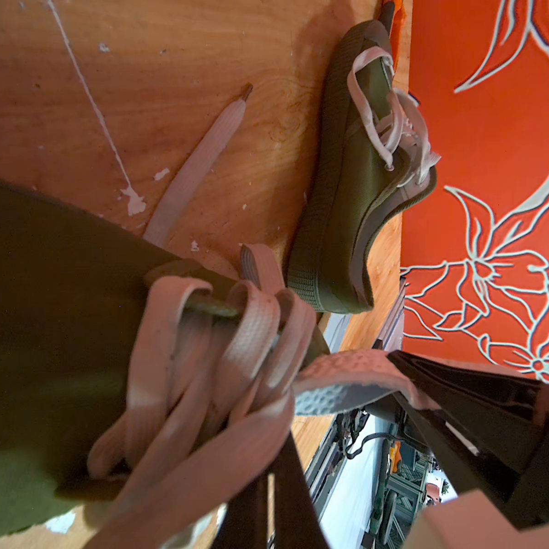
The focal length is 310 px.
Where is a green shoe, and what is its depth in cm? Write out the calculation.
Location: (376, 172)
Edge pixels: (343, 313), (392, 75)
Apparent size = √((392 - 343)² + (313 - 75)²) = 243 px
Actual size ≈ 21.2 cm
Distance from the camera = focal length × actual size / apparent size = 310 × 21.2 / 243 = 27.0 cm
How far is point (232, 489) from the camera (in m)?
0.072
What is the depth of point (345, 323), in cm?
40.6
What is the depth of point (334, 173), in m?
0.262
